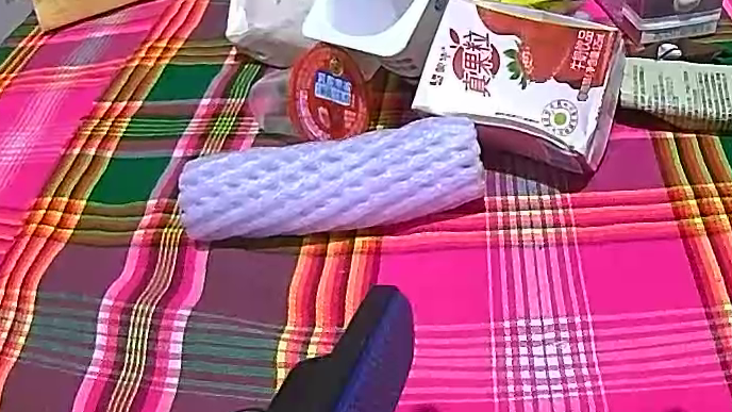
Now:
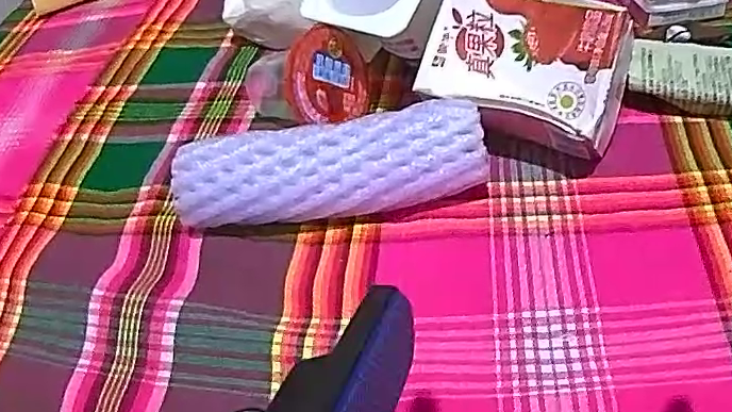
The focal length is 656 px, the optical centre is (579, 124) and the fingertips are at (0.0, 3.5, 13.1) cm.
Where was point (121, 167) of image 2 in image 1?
[128, 182]
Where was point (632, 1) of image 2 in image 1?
[625, 19]
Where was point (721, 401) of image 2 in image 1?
[713, 405]
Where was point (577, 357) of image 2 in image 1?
[570, 363]
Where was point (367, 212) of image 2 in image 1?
[368, 225]
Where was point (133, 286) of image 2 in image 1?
[141, 296]
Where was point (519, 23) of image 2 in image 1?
[514, 43]
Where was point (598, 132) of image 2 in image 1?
[591, 148]
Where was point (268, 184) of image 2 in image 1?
[272, 198]
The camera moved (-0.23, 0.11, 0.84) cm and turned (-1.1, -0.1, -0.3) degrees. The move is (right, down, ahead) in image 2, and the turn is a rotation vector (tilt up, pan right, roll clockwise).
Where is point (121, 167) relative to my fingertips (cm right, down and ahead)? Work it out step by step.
Match in image 1: (128, 182)
Lens distortion: too large to triangulate
Depth by eye ≈ 23.2 cm
Right of the camera ≈ -19.7 cm
Down from the camera ≈ 1.8 cm
Offset = (right, down, depth) − fingertips = (-19.7, 1.8, 23.2) − (0.0, 3.5, 13.1) = (-19.7, -1.7, 10.1) cm
Is that point where the fingertips would close? no
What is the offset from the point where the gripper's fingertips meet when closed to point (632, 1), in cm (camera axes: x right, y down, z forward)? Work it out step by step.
Match in image 1: (625, 19)
Lens distortion: small
With the camera's turn undone = (625, 19) rotated by (1.1, 0.1, 0.3) degrees = (627, 6)
Shift in x = 627 − 632 = -5 px, too small to triangulate
Depth by eye ≈ 33.5 cm
Right of the camera = (x − centre x) × depth / focal length = (632 − 579) × 33.5 / 656 = 2.7 cm
Down from the camera = (y − centre y) × depth / focal length = (1 − 124) × 33.5 / 656 = -6.3 cm
Offset = (right, down, depth) − fingertips = (2.7, -6.3, 33.5) − (0.0, 3.5, 13.1) = (2.7, -9.8, 20.4) cm
Is that point where the fingertips would close? no
